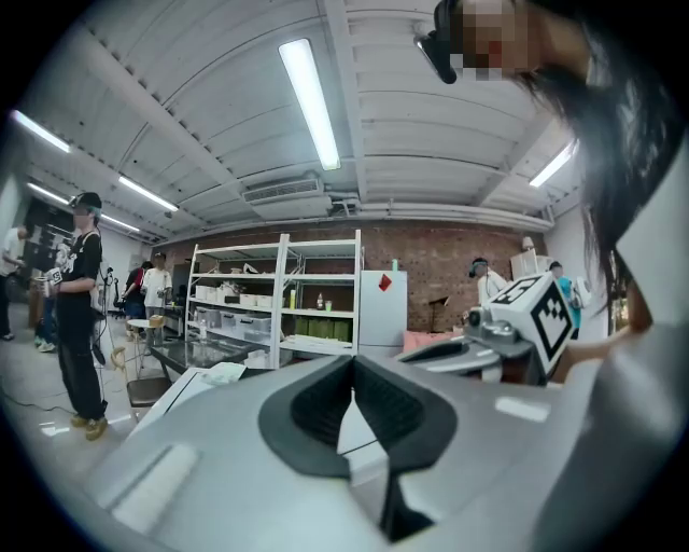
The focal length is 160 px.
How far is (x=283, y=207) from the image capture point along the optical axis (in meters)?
2.420

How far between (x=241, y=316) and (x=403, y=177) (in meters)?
2.905

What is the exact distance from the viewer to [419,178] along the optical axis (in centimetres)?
205.1

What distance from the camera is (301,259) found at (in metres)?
2.616

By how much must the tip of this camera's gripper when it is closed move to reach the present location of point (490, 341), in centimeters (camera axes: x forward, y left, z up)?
(1.7, -13.7, -1.3)

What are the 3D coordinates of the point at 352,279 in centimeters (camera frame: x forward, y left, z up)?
(187.5, -5.6, -4.5)

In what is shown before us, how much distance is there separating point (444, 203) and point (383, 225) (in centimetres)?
122.1

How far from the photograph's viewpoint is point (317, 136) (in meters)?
1.155

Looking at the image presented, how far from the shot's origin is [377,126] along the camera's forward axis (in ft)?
4.472

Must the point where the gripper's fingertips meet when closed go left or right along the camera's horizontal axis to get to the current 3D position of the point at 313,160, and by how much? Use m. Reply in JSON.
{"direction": "left", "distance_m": 0.458}

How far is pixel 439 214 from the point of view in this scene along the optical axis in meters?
2.226

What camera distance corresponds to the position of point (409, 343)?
1.487 meters

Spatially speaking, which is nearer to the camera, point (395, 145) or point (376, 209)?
point (395, 145)

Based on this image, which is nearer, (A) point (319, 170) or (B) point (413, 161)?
(B) point (413, 161)

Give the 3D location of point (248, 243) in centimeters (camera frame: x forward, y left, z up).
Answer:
(297.1, 202.8, 66.8)

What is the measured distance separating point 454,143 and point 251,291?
377.3 cm

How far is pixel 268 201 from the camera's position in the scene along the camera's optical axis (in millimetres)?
2354

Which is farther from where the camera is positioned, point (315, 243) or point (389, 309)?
point (315, 243)

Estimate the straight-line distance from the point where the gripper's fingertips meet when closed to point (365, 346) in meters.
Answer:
1.802

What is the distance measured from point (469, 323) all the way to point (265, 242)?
3.317 m

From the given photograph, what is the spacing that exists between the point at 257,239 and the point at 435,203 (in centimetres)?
342.7

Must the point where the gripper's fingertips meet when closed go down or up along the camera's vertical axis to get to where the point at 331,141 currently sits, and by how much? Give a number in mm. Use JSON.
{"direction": "up", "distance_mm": 1267}

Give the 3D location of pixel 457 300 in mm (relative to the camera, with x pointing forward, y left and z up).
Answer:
(2223, -1687, -377)

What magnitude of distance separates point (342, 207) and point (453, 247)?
6.467ft

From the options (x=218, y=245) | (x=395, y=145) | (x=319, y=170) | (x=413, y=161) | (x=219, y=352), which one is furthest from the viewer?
(x=218, y=245)

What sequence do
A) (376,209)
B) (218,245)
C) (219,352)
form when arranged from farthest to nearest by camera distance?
(218,245), (376,209), (219,352)

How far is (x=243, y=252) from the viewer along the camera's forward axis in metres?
2.438
